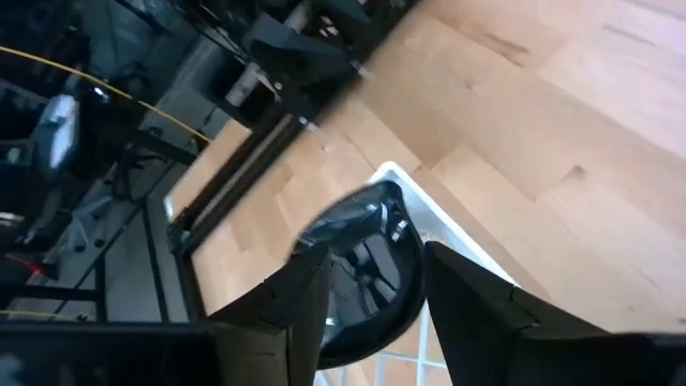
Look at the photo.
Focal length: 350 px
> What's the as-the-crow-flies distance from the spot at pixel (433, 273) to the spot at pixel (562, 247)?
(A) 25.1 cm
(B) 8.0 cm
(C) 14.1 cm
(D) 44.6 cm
A
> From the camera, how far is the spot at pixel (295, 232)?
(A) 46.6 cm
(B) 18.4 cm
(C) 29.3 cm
A
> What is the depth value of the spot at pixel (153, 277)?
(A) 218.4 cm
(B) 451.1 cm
A
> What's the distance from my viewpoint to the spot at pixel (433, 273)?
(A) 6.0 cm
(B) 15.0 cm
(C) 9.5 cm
C
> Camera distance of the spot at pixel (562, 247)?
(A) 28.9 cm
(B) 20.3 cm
A
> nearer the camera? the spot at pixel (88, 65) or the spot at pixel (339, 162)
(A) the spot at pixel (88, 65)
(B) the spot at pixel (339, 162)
B
